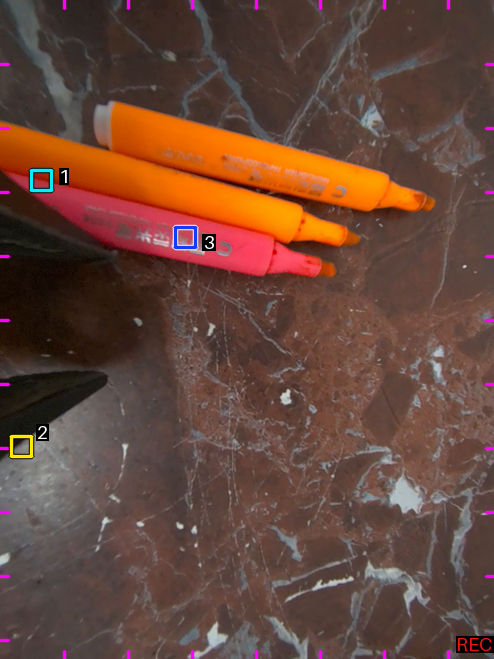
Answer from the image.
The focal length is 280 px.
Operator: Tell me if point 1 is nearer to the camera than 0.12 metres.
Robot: yes
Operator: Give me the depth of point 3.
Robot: about 0.091 metres
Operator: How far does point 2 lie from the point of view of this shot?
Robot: about 0.102 metres
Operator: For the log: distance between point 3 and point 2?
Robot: about 0.093 metres
